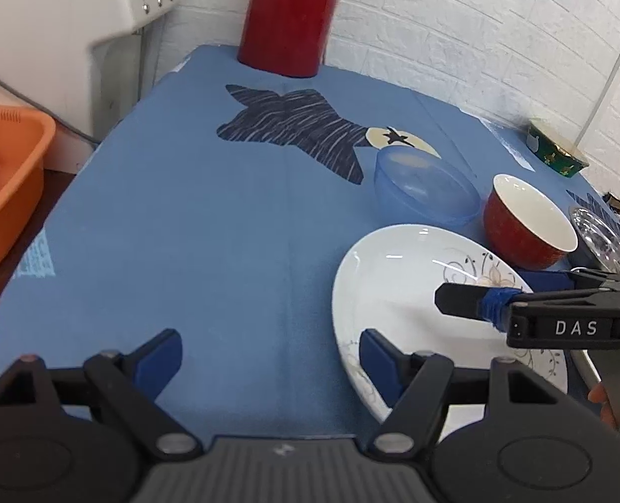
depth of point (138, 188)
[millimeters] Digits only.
269
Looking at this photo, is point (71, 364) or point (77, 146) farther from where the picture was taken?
point (77, 146)
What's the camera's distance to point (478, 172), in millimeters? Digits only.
474
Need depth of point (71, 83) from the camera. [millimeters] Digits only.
408
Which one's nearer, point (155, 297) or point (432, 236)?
point (155, 297)
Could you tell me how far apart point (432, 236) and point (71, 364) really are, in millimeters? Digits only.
257
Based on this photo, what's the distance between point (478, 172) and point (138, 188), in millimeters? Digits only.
428
